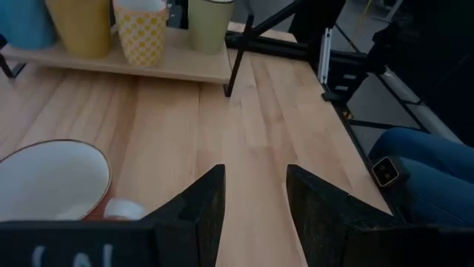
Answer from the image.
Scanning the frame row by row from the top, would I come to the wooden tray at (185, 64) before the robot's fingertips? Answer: yes
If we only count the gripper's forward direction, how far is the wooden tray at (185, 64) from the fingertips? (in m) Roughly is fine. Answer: 0.42m
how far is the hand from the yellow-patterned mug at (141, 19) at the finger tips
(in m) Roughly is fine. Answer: 0.38m
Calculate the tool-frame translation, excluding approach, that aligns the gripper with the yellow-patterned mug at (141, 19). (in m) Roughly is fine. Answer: left: 0.17m; up: 0.10m
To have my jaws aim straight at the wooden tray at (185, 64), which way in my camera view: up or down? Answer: up
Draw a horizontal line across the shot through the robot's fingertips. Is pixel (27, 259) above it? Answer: no
